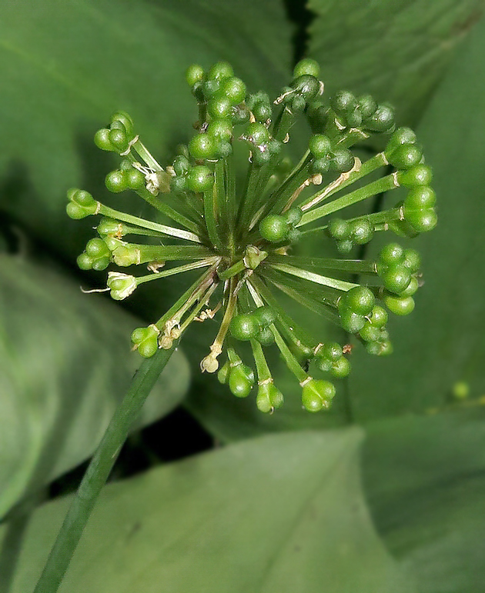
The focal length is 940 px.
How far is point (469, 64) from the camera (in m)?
0.14
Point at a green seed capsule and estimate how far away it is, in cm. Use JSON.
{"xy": [415, 176], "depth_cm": 11.3}
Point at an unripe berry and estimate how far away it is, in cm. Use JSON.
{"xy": [421, 219], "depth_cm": 11.1}
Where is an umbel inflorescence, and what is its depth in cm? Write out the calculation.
Location: (267, 228)
Opposite edges: (67, 210), (430, 228)
Span in pixels = sqrt((430 - 67)**2 + (228 - 210)**2) = 363 px
Actual span ~ 4.5 cm
Distance from the camera = focal length * actual span / span in pixels = 940 * 4.5 / 363 = 11.7 cm
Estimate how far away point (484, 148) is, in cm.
14.2
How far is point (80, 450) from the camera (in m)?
0.15
